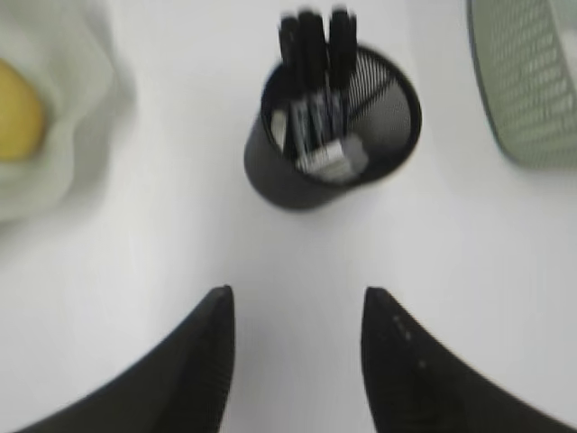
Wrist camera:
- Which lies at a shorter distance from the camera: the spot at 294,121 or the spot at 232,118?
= spot at 294,121
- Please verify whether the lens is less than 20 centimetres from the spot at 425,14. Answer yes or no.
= no
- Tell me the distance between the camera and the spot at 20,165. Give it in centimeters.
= 26.2
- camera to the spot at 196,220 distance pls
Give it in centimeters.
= 28.9
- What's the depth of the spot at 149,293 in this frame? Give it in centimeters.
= 27.6
